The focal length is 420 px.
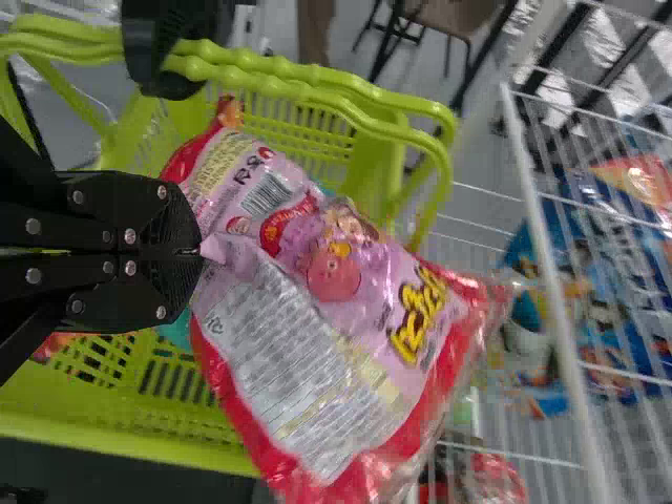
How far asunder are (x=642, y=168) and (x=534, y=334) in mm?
232

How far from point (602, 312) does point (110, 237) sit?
0.467 m

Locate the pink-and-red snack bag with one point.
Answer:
(324, 273)

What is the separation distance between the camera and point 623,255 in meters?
0.435

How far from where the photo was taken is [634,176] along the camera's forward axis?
1.550 ft

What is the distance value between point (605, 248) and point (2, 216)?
0.515 meters

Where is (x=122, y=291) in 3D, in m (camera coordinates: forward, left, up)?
(0.127, 0.067, -0.013)

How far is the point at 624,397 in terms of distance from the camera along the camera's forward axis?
416 millimetres

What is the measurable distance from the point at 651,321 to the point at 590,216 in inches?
5.18

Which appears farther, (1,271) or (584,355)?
(584,355)

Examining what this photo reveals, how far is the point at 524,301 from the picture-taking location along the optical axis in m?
0.505

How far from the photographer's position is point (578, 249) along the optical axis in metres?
0.477

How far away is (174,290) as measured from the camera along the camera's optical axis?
0.506ft

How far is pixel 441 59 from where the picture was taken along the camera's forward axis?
2447 mm

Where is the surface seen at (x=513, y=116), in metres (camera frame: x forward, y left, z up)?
(0.434, -0.183, 0.141)

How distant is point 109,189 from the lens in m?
0.121

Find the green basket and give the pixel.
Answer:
[126, 443]

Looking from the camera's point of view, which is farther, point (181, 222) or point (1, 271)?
point (181, 222)

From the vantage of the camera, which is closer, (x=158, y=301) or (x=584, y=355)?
(x=158, y=301)
